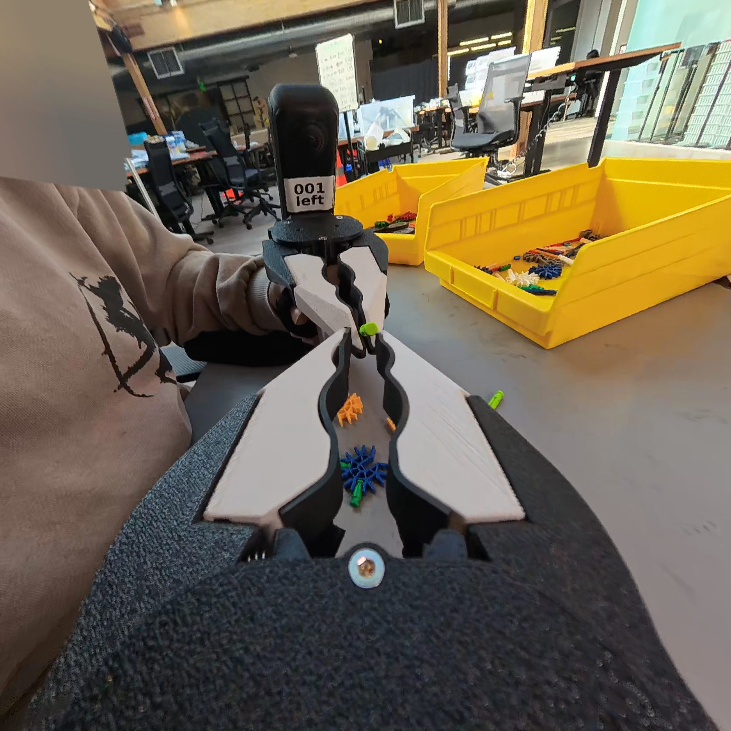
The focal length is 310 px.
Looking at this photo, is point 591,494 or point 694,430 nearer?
point 591,494

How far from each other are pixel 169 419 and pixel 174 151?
4793mm

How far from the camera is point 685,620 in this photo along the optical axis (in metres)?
0.14

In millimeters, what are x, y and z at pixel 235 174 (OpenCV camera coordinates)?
(-1540, -2276, 3778)

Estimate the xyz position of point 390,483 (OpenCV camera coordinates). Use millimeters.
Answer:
(6, 28, 76)

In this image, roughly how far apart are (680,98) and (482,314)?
563.3 cm

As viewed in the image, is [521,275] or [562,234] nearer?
[521,275]

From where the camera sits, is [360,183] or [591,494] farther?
[360,183]

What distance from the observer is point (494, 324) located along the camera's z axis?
1.131ft

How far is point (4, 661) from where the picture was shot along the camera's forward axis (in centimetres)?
13.5

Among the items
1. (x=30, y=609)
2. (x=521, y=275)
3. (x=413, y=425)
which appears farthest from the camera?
(x=521, y=275)

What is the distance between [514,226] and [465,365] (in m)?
0.26

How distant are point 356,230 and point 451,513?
0.747 feet

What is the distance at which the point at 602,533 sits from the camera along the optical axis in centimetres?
6.1

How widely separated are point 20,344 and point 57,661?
0.17 m

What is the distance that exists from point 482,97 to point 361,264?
4154 mm

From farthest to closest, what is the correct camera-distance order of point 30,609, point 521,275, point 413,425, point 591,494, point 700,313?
1. point 521,275
2. point 700,313
3. point 591,494
4. point 30,609
5. point 413,425

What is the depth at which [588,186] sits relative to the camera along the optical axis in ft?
1.47

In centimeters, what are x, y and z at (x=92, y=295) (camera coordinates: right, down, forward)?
(-21.5, -5.5, 25.0)

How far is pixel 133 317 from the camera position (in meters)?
0.28

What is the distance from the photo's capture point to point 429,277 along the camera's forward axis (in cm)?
46.4

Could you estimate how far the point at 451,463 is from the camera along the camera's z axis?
0.245ft

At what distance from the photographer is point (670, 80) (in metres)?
3.64
